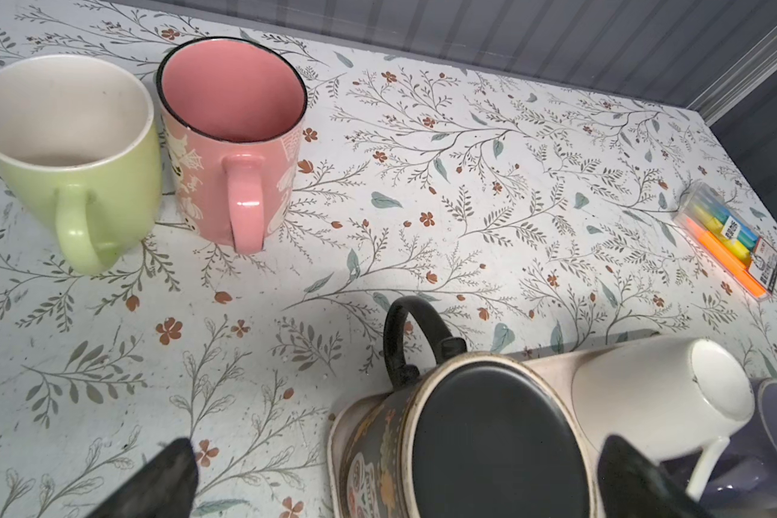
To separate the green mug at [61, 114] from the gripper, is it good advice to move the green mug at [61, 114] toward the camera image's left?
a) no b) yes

b

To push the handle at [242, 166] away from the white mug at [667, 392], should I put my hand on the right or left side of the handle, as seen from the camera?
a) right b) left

a

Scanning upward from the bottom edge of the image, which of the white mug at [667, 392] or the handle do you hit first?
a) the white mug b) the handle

a

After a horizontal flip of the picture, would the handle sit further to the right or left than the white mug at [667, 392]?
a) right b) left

a

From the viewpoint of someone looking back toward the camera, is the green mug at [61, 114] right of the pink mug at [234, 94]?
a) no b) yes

b

